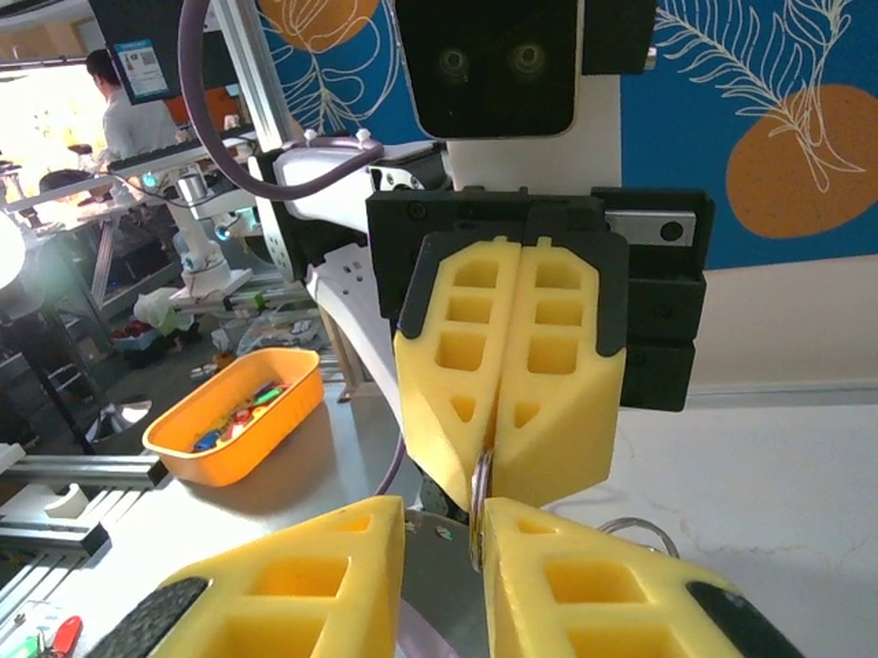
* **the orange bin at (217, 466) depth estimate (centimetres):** 65.7
